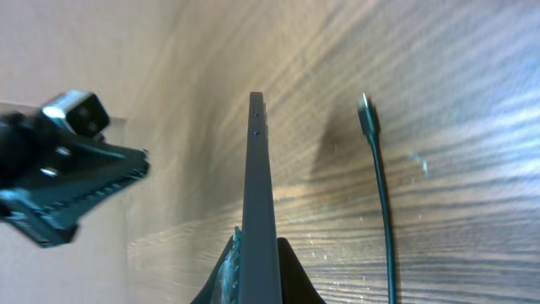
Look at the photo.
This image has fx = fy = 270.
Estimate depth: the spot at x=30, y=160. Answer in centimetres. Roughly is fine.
20
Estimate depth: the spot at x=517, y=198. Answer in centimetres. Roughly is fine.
13
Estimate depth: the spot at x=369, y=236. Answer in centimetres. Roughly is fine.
19
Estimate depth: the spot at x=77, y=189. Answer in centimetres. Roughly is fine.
20
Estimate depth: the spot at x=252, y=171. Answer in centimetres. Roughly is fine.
11
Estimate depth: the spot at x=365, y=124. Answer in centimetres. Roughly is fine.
19
